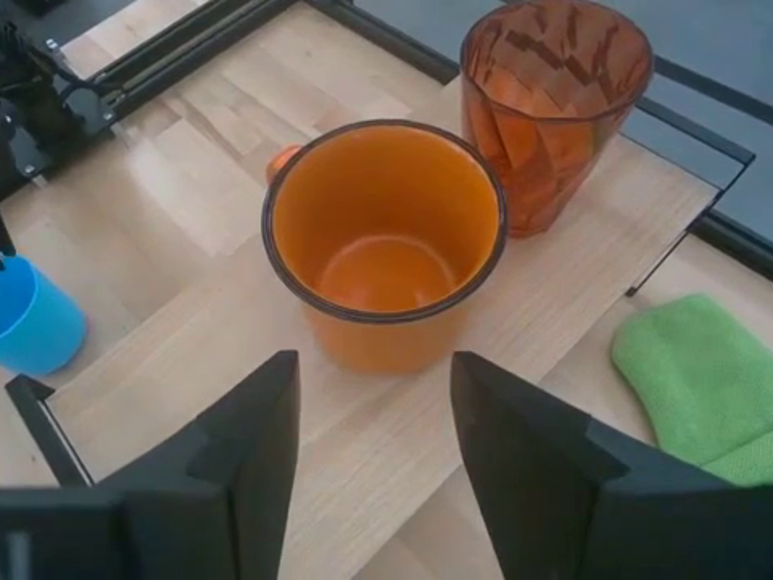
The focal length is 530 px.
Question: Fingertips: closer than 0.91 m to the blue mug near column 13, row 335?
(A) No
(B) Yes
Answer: (B)

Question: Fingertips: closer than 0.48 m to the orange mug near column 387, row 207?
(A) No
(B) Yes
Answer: (B)

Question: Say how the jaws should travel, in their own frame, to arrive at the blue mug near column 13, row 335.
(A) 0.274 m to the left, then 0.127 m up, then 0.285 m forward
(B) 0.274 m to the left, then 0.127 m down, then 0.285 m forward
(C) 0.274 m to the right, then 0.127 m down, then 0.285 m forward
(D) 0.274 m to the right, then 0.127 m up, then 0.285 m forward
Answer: (B)

